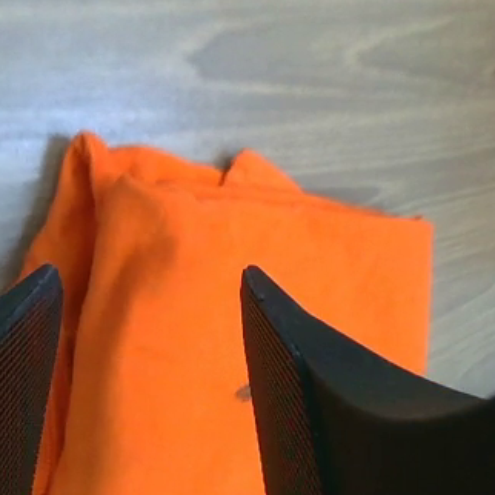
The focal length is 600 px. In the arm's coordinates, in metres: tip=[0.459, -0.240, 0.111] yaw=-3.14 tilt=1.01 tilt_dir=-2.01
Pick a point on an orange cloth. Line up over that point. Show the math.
Orange cloth: at (149, 469)
Where the gripper would land: (26, 255)
Gap right in the image ~ 0.034 m
Gap up in the image ~ -0.076 m
Image right, in the arm's axes = (cos(yaw), sin(yaw)) = (cos(-3.14), sin(-3.14)) = (-1.000, -0.002)
Image up, in the arm's axes = (-sin(yaw), cos(yaw)) = (0.002, -1.000)
Move = gap right * image right + gap up * image up = 0.034 * (-1.000, -0.002) + (-0.076) * (0.002, -1.000) = (-0.034, 0.076) m
New position = tip + move = (0.459, -0.240) + (-0.034, 0.076) = (0.425, -0.164) m
Length of the move = sqrt((-0.034)**2 + 0.076**2) = 0.083 m
Lined up before moving (within 0.02 m)? 0.083 >= 0.02, so no
